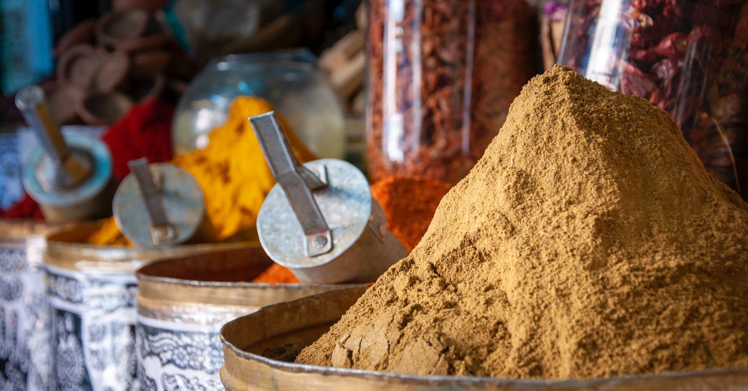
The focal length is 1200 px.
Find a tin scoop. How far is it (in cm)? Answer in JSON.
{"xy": [321, 216], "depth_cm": 103.6}
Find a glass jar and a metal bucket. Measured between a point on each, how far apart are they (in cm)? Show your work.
Glass jar: at (269, 85), depth ~ 174.4 cm
Metal bucket: at (199, 315), depth ~ 106.0 cm
Difference across the image ~ 26.5 cm
Depth difference = 174.4 - 106.0 = 68.4 cm
Distance = sqrt(difference across the image**2 + depth difference**2) = sqrt(26.5**2 + 68.4**2) = 73.4 cm
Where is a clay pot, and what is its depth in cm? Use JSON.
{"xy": [146, 43], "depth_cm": 246.3}
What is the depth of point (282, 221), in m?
1.063
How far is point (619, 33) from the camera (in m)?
1.115
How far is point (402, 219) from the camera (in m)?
1.184
